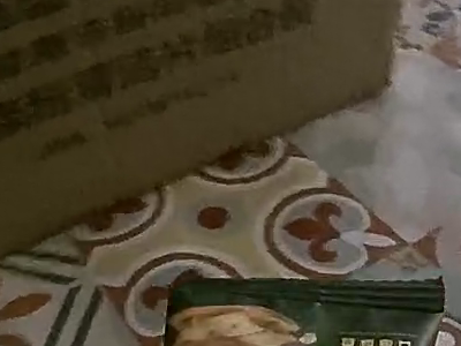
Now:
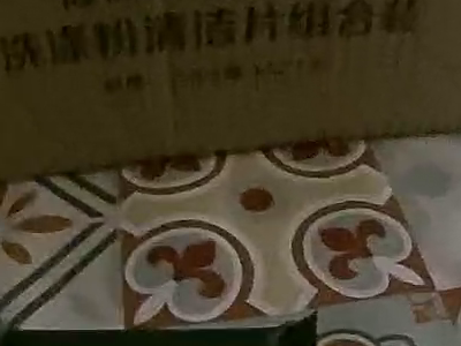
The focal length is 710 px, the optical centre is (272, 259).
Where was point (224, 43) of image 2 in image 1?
[148, 79]
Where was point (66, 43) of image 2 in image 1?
[1, 119]
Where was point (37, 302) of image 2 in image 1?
out of view
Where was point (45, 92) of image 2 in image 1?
out of view
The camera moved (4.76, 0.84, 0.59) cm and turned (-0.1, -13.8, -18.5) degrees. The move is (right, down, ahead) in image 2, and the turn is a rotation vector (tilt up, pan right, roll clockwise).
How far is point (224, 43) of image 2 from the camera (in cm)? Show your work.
In image 1: (148, 79)
Lens distortion: too large to triangulate
Depth: about 21.3 cm
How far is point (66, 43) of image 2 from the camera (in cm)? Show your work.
In image 1: (1, 119)
Lens distortion: too large to triangulate
Depth: about 20.1 cm
